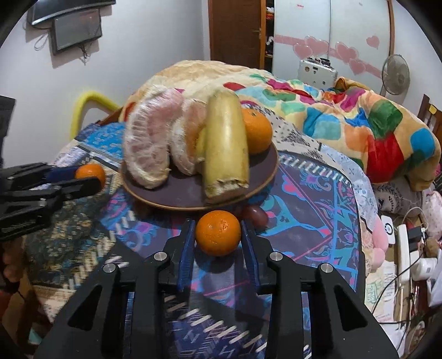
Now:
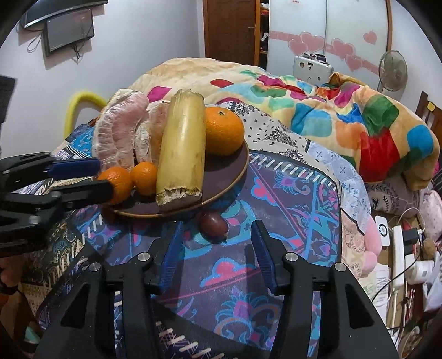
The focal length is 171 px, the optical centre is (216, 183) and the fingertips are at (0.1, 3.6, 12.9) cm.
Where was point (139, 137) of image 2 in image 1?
[175, 133]
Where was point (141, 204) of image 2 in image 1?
[182, 198]
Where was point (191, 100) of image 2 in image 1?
[230, 99]
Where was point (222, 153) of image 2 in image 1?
[253, 152]
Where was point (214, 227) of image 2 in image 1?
[256, 218]
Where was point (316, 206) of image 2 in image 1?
[338, 200]
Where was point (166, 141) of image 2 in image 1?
[214, 136]
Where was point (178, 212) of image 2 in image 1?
[222, 205]
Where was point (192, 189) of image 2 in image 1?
[243, 181]
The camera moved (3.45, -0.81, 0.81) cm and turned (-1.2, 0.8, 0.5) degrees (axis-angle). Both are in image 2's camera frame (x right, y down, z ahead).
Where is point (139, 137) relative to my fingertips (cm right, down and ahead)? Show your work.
Match in image 1: (175, 133)
Lens distortion: too large to triangulate
Depth ≈ 16.4 cm
Right of the camera ≈ -8.1 cm
Down from the camera ≈ -4.8 cm
From the fingertips = (right, down, depth) − fingertips = (-8.1, -4.8, 16.4) − (0.1, 3.6, 12.9) = (-8.2, -8.4, 3.5) cm
If I closed now, would that point be between the fingertips? no
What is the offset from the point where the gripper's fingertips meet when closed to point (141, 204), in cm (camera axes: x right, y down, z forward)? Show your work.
Match in image 1: (182, 198)
Lens distortion: too large to triangulate
Depth ≈ 14.9 cm
Right of the camera ≈ -7.0 cm
Down from the camera ≈ 2.0 cm
From the fingertips = (right, down, depth) − fingertips = (-7.0, 2.0, 14.9) − (0.1, 3.6, 12.9) = (-7.1, -1.6, 2.0) cm
If I closed now, would that point be between the fingertips? no
